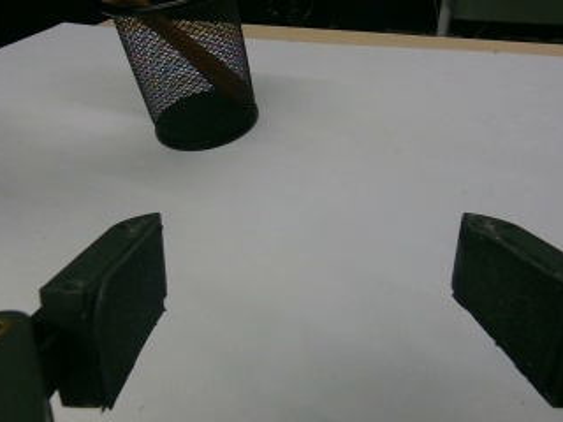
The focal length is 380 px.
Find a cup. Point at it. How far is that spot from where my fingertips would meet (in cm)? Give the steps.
Where the fingertips would meet: pixel (307, 232), depth ≈ 11.2 cm
Cup: pixel (180, 34), depth ≈ 22.6 cm
Ahead = object depth - fingertip depth = 22.6 - 11.2 = 11.4 cm
Right of the fingertips ≈ -6.6 cm
Down from the fingertips ≈ -11.1 cm
Distance = sqrt(ahead^2 + right^2 + down^2) = sqrt(11.4^2 + (-6.6)^2 + (-11.1)^2) = 17.2 cm
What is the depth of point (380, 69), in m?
0.34
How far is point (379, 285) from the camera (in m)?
0.18
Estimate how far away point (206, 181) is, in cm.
25.2
